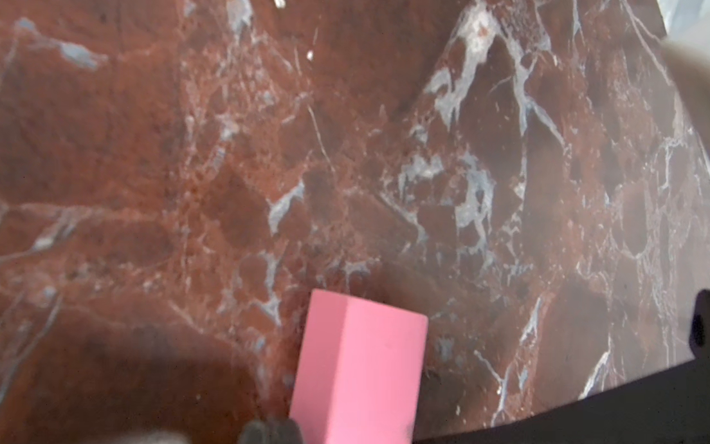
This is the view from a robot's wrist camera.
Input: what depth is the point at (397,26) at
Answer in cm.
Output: I'd estimate 13.5 cm.
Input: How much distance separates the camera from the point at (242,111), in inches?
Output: 3.8 in or so.
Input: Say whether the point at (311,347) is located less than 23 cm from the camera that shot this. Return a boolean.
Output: true
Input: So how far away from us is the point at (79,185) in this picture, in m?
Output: I'd say 0.073 m.
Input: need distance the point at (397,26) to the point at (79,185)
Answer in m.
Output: They're about 0.102 m apart.
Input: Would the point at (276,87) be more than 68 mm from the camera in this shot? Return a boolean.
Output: true
